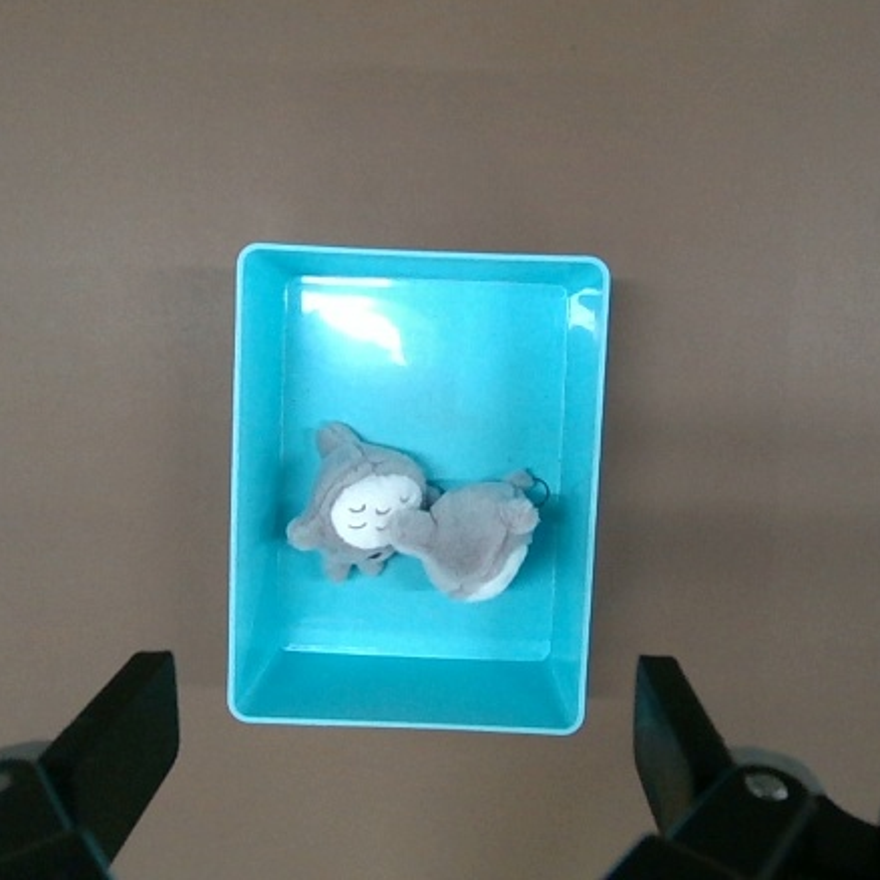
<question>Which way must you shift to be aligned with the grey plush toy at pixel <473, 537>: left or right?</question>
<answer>Right</answer>
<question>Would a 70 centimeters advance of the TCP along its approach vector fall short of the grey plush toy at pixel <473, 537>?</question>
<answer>No</answer>
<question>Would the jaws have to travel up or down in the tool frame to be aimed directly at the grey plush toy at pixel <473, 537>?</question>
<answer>Down</answer>
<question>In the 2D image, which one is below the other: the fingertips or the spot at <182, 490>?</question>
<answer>The fingertips</answer>
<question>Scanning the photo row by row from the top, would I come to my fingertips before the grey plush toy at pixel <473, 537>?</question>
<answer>No</answer>
